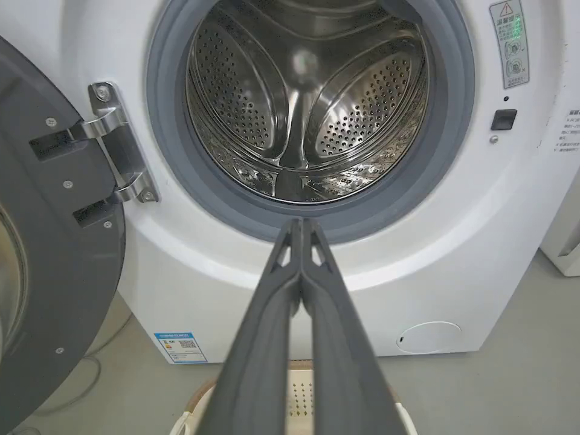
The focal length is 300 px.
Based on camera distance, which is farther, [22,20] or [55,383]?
[55,383]

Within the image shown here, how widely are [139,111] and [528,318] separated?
82.1cm

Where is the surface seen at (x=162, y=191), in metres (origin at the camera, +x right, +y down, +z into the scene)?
(-0.157, -0.032, 0.372)

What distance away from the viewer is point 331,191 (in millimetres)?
455

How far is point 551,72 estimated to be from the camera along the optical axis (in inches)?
10.02

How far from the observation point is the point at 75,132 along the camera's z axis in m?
0.28

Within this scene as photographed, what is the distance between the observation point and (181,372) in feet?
2.01

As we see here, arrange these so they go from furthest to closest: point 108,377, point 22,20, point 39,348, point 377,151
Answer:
point 108,377 → point 377,151 → point 39,348 → point 22,20

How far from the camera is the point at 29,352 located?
314mm

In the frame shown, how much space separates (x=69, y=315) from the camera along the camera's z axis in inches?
12.94

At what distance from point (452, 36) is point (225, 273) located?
0.39m

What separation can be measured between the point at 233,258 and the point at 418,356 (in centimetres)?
42.9

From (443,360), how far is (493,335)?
13.4cm

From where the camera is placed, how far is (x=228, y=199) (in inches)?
15.64

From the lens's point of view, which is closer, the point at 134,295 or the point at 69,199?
the point at 69,199

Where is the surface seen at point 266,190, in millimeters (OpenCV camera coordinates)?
(-39, -43, 484)

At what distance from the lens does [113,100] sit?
0.30m

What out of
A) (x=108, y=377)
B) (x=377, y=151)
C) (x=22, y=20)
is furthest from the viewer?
(x=108, y=377)

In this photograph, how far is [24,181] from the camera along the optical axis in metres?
0.26

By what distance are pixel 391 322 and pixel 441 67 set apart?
15.33 inches

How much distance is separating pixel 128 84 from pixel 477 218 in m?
0.42

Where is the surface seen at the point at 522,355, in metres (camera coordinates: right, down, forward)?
(0.464, 0.278, 0.558)

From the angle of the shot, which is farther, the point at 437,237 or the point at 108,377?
the point at 108,377
